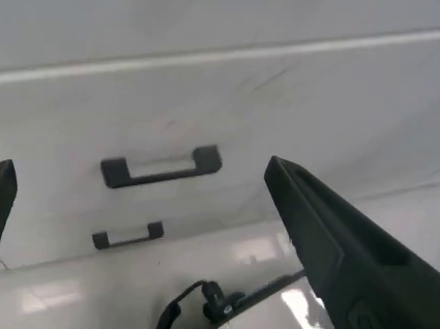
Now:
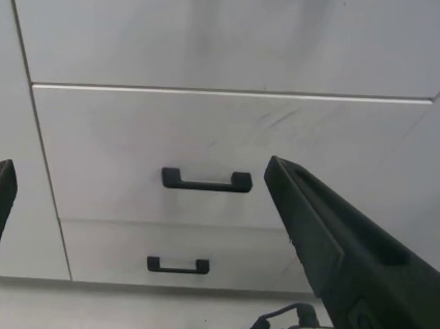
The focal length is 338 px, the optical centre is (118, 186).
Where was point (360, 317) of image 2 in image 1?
on the gripper
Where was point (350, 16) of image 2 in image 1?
out of view
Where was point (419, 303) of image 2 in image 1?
on the gripper
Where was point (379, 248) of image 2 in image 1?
on the gripper
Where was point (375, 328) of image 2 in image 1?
on the gripper
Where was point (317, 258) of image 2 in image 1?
on the gripper
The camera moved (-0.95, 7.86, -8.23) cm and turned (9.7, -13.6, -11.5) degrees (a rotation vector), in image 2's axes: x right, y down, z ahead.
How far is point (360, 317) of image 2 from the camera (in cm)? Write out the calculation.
Match in image 1: it moves with the camera, so can't triangulate
Depth ~ 8.0 cm
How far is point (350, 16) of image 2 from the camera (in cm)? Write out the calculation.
Match in image 1: out of view, so can't triangulate
Depth ~ 26.5 cm
